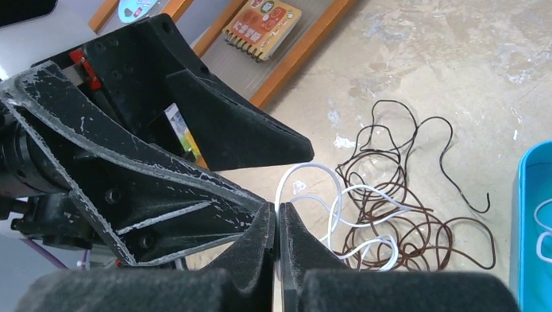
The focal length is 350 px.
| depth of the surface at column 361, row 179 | 0.360 metres. |
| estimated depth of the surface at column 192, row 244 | 0.168 metres. |
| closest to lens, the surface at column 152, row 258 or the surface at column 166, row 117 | The surface at column 152, row 258. |
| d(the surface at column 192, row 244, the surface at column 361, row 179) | 0.233 metres. |
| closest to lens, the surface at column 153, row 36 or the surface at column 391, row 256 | The surface at column 153, row 36. |
